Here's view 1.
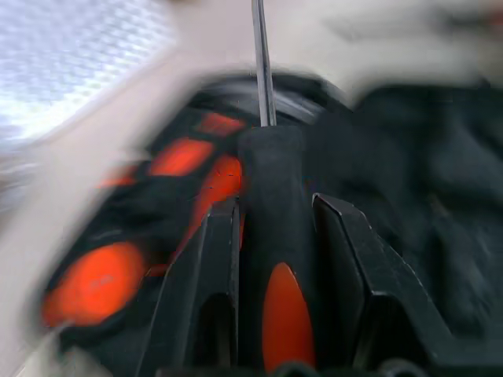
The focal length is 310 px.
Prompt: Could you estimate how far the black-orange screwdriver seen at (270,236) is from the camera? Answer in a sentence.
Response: The camera is separated from the black-orange screwdriver seen at (270,236) by 7.8cm.

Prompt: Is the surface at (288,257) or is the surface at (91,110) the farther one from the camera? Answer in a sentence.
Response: Given the surface at (288,257) and the surface at (91,110), the farther one from the lens is the surface at (91,110).

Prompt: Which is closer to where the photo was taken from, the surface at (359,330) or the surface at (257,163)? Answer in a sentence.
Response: Of the surface at (359,330) and the surface at (257,163), the lower depth value goes to the surface at (359,330).

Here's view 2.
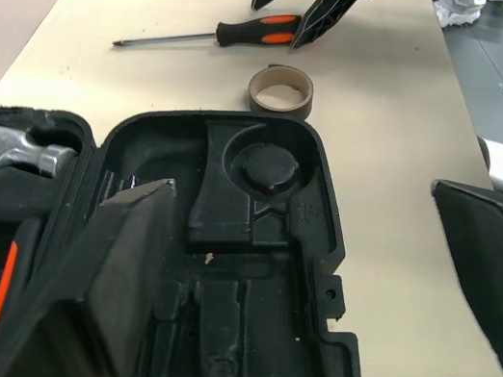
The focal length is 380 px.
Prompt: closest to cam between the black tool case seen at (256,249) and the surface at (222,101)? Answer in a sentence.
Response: Of the black tool case seen at (256,249) and the surface at (222,101), the shallower in depth is the black tool case seen at (256,249).

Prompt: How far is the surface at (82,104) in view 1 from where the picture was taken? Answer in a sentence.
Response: The range from the camera to the surface at (82,104) in view 1 is 35.4cm.

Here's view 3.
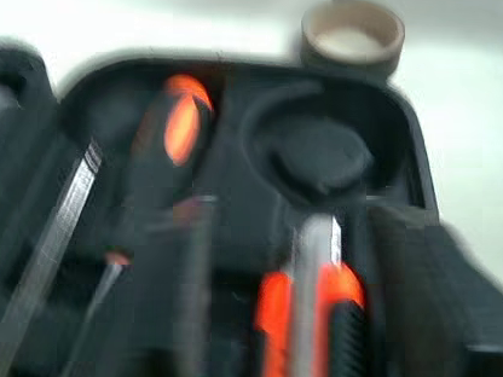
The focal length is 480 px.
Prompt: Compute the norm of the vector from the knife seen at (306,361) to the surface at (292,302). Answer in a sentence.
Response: As the crow flies, the knife seen at (306,361) to the surface at (292,302) is 1.8cm.

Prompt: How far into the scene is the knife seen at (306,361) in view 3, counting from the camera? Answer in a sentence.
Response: The camera sees the knife seen at (306,361) in view 3 at a depth of 12.6cm.

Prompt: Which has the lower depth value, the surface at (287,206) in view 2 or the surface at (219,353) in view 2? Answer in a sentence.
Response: Of the surface at (287,206) in view 2 and the surface at (219,353) in view 2, the one in front from the camera's view is the surface at (219,353) in view 2.

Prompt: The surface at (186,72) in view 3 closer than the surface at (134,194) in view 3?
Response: no

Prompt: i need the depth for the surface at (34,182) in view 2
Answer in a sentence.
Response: By my estimate, the surface at (34,182) in view 2 is 22.9cm from the camera.

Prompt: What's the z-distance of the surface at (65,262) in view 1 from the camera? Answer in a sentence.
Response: The surface at (65,262) in view 1 appears at a camera distance of 20.0cm.

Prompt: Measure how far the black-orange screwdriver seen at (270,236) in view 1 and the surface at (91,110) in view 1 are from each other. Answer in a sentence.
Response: Taking depth into account, the black-orange screwdriver seen at (270,236) in view 1 and the surface at (91,110) in view 1 are 36.1cm apart.

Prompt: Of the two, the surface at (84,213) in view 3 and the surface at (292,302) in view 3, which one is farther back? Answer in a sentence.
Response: Measured from the camera, the farther of the surface at (84,213) in view 3 and the surface at (292,302) in view 3 is the surface at (84,213) in view 3.

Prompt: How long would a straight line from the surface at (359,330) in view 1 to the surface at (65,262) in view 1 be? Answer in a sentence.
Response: Measured point to point, the surface at (359,330) in view 1 and the surface at (65,262) in view 1 are 20.1cm apart.

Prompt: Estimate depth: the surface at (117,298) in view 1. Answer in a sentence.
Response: The photo places the surface at (117,298) in view 1 at a depth of 17.3cm.

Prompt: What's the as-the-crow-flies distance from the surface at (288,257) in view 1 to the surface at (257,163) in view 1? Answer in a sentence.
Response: The distance of the surface at (288,257) in view 1 from the surface at (257,163) in view 1 is about 3.6cm.

